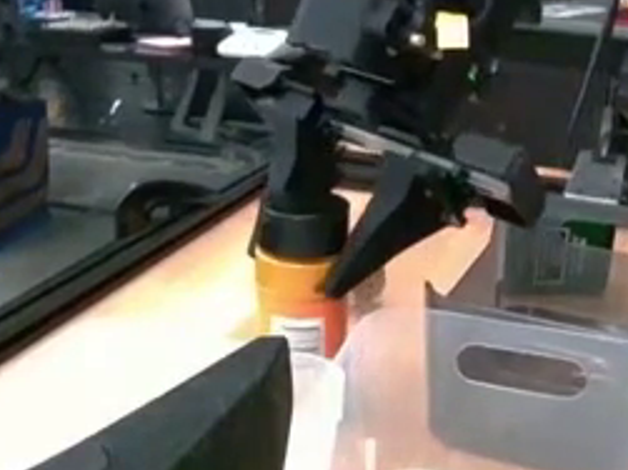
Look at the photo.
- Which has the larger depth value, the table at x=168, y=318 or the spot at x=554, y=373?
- The table at x=168, y=318.
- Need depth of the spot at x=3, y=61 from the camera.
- Approximately 8.8 ft.
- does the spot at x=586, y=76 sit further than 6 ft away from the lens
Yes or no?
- no
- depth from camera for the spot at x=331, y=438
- Roughly 1.2 ft from the viewpoint.
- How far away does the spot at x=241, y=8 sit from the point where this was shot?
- The spot at x=241, y=8 sits about 10.6 ft away.
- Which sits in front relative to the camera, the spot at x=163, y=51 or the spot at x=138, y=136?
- That would be the spot at x=163, y=51.
